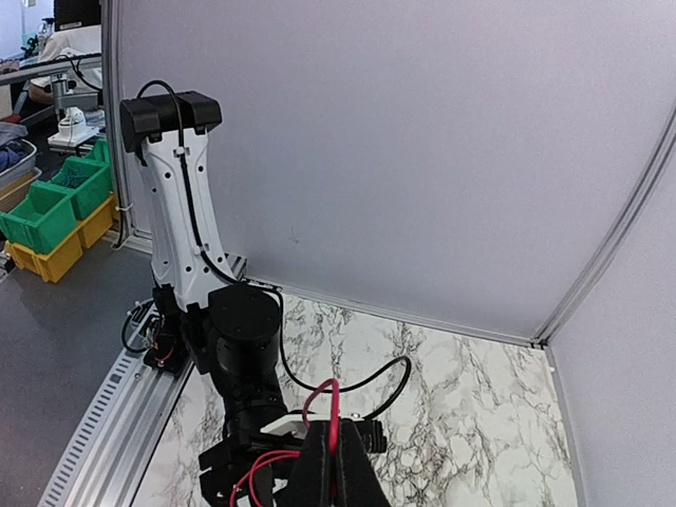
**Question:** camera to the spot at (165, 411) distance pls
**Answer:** 47.8 cm

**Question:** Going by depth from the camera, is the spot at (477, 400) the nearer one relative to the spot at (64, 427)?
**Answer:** No

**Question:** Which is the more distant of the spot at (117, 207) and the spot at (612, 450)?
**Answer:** The spot at (117, 207)

